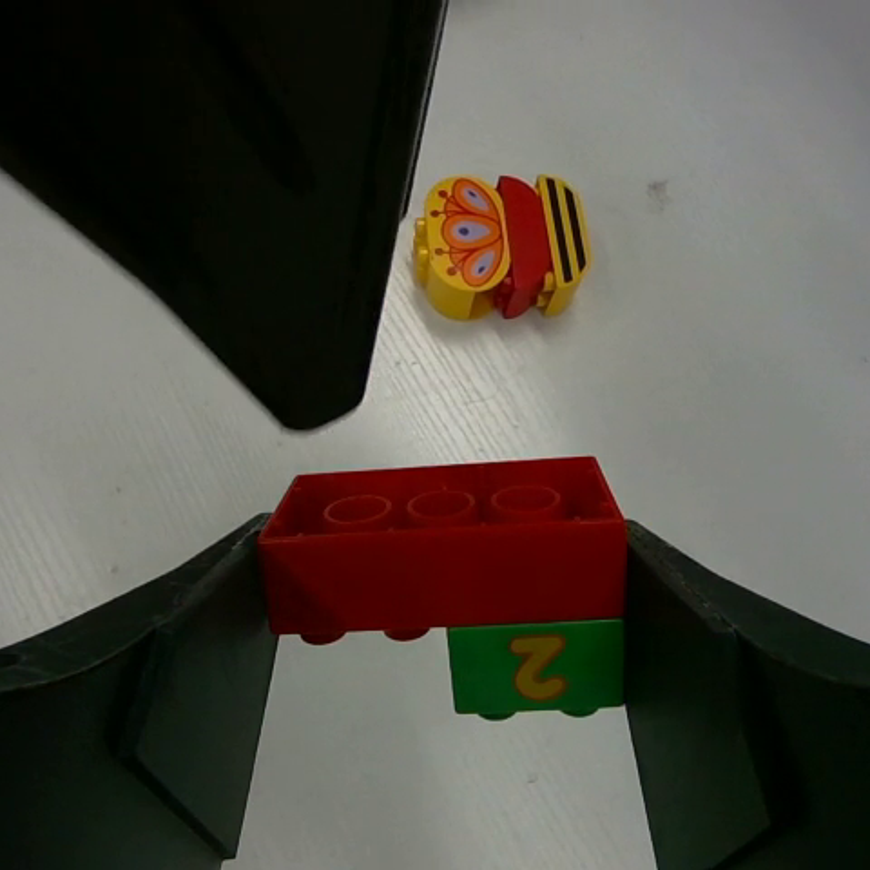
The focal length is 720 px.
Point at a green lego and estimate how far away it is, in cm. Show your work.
Pixel: (548, 666)
Edges: (451, 674), (621, 666)
Span in the image = sqrt((621 - 451)^2 + (674 - 666)^2) = 170 px
Physical span ≈ 3.1 cm
Depth = focal length * physical span / span in the image = 720 * 3.1 / 170 = 13.1 cm
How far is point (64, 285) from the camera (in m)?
0.341
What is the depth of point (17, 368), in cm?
32.7
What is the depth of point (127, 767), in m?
0.076
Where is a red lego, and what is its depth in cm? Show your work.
Pixel: (403, 553)
Edges: (261, 563), (626, 539)
Span in the image = sqrt((626 - 261)^2 + (563 - 539)^2) = 366 px
Physical span ≈ 6.4 cm
Depth = focal length * physical span / span in the image = 720 * 6.4 / 366 = 12.6 cm
